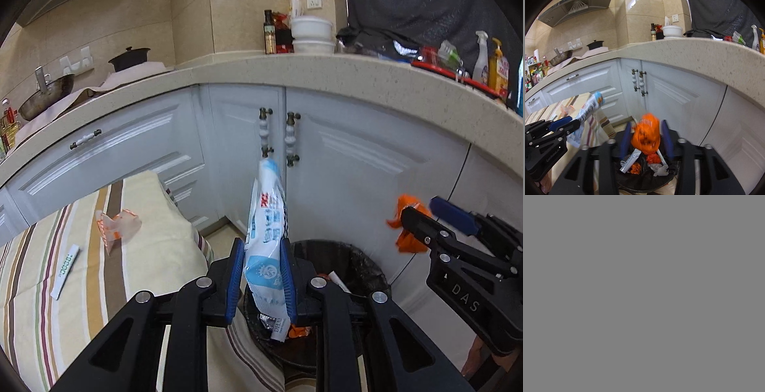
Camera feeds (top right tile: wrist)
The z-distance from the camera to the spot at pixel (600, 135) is 31 cm.
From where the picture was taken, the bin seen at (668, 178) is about 22 cm away.
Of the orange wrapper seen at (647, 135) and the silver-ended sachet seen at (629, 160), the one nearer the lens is the orange wrapper.
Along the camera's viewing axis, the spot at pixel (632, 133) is 11 cm out.
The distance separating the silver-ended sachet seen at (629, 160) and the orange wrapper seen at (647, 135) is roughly 32 cm.
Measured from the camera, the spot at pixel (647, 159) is 33 cm away.
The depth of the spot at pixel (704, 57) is 11 cm.
